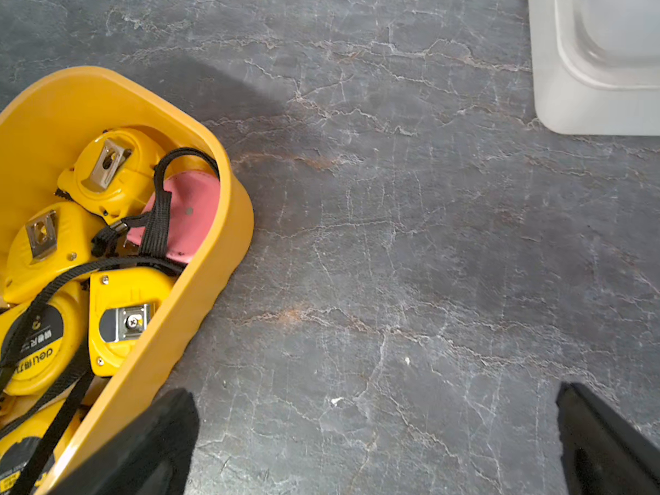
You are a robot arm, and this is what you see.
(1) Of pixel [238, 136] and pixel [326, 411], which one is farther from the camera?
Solution: Pixel [238, 136]
(2) Pixel [656, 457] is how far from the camera? [centimetres] A rough figure will do. Write numbers in words.
Solution: Six centimetres
(3) What distance separates pixel [656, 457] from pixel [326, 411]? [centimetres] A rough figure will do. Write numbers in words.
Solution: Nineteen centimetres
(4) camera to pixel [323, 263] distance pls
[centimetres] A rough figure will do. Write numbers in words.
Solution: Twenty-five centimetres
